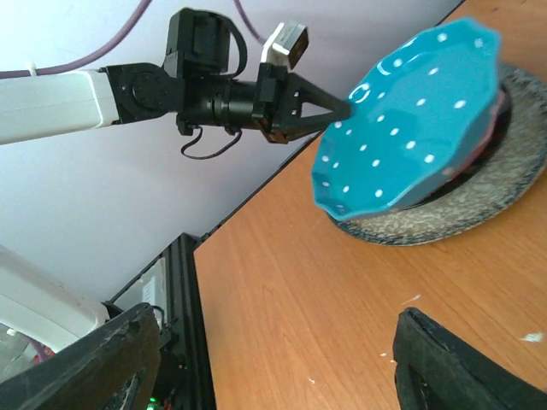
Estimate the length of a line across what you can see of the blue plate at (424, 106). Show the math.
Actual span ≈ 18.4 cm
Edges: (332, 216), (490, 30)
Apparent span = sqrt((490 - 332)^2 + (216 - 30)^2) = 244 px
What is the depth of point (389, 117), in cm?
32.7
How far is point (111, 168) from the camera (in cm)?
60.9
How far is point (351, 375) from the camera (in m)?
0.325
